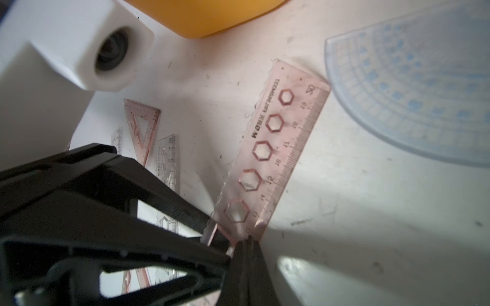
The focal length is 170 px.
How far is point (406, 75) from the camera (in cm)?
6.9
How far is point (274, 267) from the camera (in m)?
0.09
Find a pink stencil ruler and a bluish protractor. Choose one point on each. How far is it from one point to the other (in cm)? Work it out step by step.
Pink stencil ruler: at (281, 148), depth ≈ 9.5 cm
Bluish protractor: at (413, 93), depth ≈ 6.7 cm
Gap in the image plane ≈ 5.0 cm
Depth gap = 9.5 - 6.7 = 2.8 cm
Distance = sqrt(gap in the image plane^2 + depth gap^2) = sqrt(5.0^2 + 2.8^2) = 5.7 cm
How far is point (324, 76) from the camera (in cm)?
8.6
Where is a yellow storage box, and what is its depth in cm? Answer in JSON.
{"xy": [211, 15], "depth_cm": 11.2}
